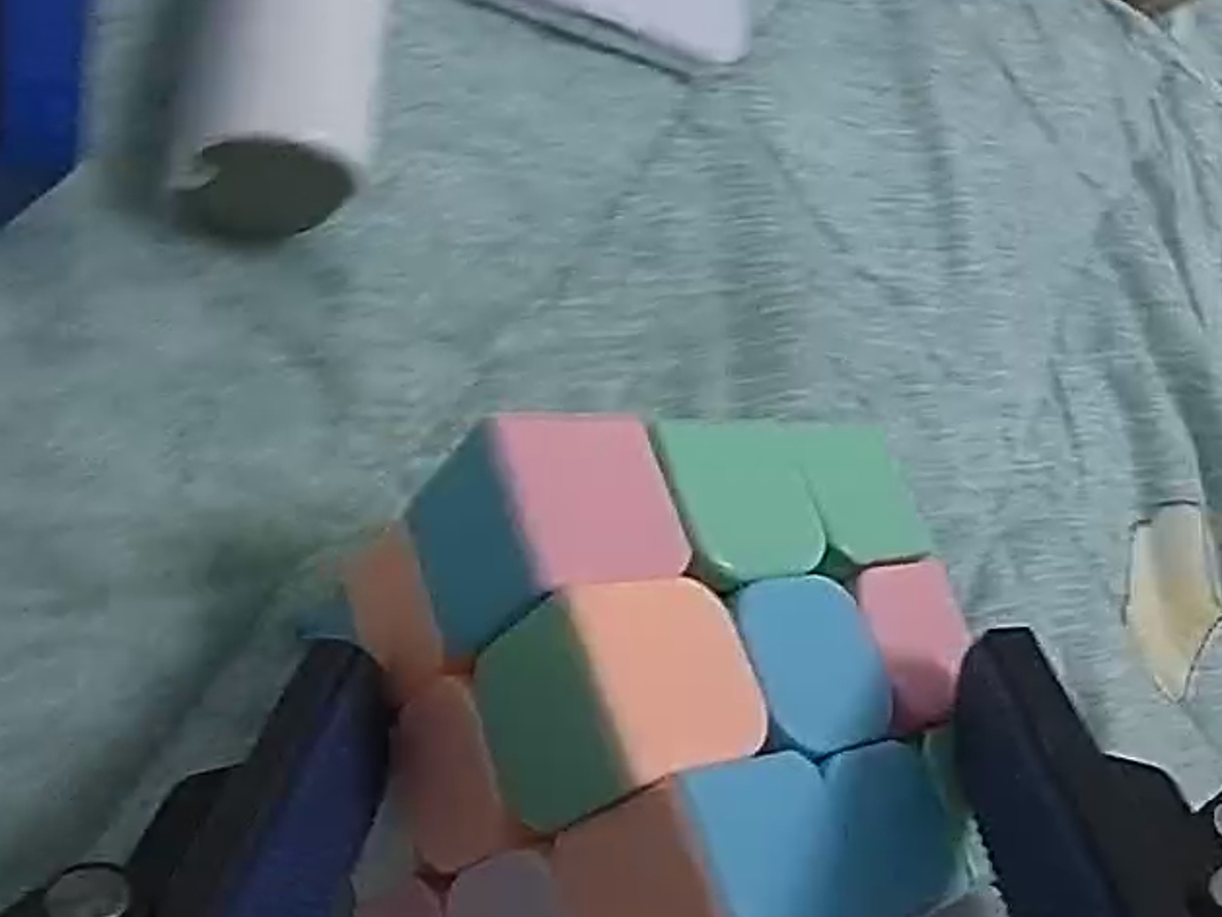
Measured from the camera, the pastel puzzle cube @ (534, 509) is 107 millimeters away.
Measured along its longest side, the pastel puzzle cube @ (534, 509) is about 25 millimeters.
